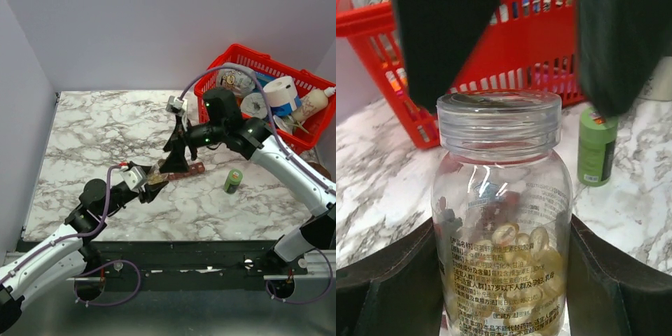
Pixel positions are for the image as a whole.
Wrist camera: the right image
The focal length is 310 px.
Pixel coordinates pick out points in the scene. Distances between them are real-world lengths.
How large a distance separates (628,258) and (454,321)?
0.219ft

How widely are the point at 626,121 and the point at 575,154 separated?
122mm

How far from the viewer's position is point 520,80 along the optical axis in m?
0.51

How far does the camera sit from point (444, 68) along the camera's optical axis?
5.24 inches

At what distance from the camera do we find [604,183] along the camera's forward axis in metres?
0.45

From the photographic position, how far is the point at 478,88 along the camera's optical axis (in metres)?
0.49

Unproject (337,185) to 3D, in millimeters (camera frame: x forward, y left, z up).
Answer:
(526, 275, -30)

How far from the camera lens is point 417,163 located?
1.761 feet

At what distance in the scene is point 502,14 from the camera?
42.2 cm

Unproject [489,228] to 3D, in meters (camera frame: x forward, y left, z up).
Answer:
(0.093, 0.004, -0.018)

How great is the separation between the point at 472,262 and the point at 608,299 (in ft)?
0.15

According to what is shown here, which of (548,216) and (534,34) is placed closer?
(548,216)

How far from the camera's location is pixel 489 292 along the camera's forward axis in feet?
0.33

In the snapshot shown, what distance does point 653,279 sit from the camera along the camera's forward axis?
68 millimetres

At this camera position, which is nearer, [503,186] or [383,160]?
[503,186]

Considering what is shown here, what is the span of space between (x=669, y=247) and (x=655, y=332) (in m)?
0.37

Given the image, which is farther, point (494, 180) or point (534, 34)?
point (534, 34)
